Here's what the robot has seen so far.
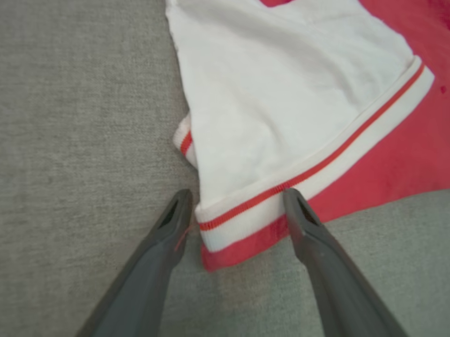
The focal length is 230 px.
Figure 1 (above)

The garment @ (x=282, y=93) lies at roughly 4.4 inches from the camera.
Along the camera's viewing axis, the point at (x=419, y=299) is 4.6 inches out.
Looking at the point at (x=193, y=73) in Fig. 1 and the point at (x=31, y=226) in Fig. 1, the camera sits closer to the point at (x=31, y=226) in Fig. 1.
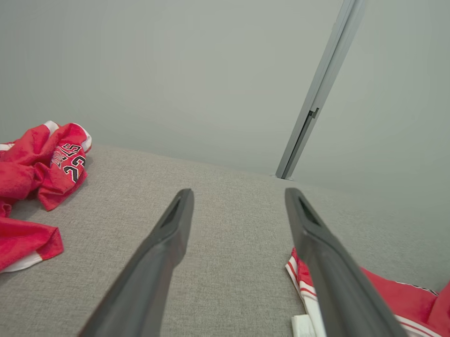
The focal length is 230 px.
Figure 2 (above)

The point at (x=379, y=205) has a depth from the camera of 20.1 inches.
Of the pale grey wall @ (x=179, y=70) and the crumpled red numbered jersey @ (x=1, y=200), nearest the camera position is the crumpled red numbered jersey.
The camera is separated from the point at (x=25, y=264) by 8.3 inches.
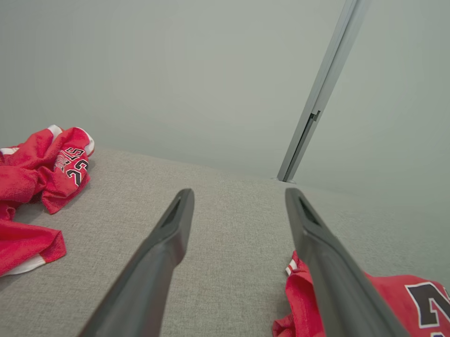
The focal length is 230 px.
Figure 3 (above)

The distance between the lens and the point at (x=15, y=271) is 8.1 inches.
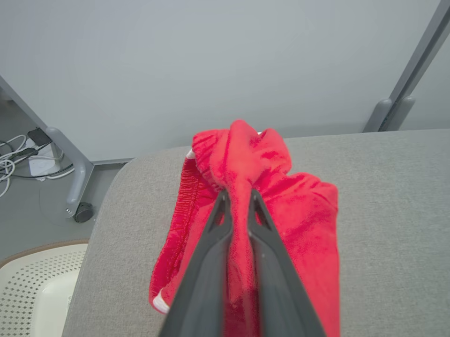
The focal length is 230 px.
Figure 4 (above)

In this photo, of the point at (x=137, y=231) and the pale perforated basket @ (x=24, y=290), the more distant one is the pale perforated basket @ (x=24, y=290).
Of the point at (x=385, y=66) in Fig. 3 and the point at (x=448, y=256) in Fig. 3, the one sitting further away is the point at (x=385, y=66) in Fig. 3.
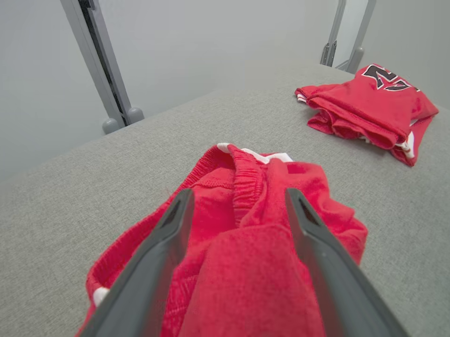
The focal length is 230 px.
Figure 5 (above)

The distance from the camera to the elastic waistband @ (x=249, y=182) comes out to 5.7 inches.
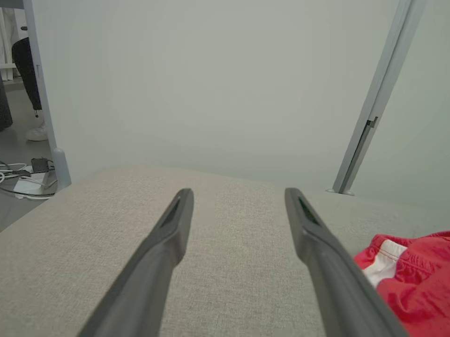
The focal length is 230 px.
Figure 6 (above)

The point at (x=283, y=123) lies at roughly 27.4 inches from the camera.
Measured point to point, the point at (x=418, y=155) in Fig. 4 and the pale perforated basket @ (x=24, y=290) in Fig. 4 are 36.3 inches apart.
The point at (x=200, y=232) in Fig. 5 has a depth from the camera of 6.1 inches.
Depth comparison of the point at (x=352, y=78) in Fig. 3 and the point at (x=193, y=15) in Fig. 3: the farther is the point at (x=352, y=78) in Fig. 3.
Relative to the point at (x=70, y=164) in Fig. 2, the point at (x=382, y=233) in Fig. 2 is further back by 3.1 inches.
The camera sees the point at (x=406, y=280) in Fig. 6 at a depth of 8.5 inches.
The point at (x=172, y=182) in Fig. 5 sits 10.1 inches from the camera.
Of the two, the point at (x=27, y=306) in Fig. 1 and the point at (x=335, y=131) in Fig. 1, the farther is the point at (x=335, y=131) in Fig. 1.
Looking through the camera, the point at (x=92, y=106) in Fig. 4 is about 24.8 inches away.
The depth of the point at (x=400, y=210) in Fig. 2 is 20.6 inches.
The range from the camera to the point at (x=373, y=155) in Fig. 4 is 14.2 inches.
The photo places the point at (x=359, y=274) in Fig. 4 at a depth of 9.9 inches.
